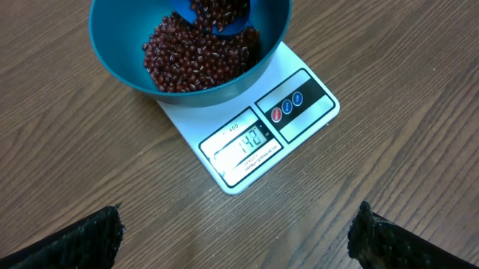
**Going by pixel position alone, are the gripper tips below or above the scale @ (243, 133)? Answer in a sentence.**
The gripper tips appear below the scale @ (243, 133) in the image.

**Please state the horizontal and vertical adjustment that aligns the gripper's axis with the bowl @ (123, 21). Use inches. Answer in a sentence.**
In the end effector's frame, pointing the fingers straight at the bowl @ (123, 21) calls for a shift of 4.4 inches to the left and 2.7 inches up.

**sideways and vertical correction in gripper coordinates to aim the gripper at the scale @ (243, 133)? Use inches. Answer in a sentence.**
The sideways and vertical offset from the gripper's axis to the scale @ (243, 133) is 0.1 inches to the right and 1.4 inches down.

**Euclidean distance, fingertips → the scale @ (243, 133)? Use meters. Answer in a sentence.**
The Euclidean distance from the gripper fingertips to the scale @ (243, 133) is 0.157 meters.

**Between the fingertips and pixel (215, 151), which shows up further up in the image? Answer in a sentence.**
Pixel (215, 151) is further up in the image.

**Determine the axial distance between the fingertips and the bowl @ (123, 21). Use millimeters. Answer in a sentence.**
Along where the gripper points, the separation between its tips and the bowl @ (123, 21) is 186 millimeters.

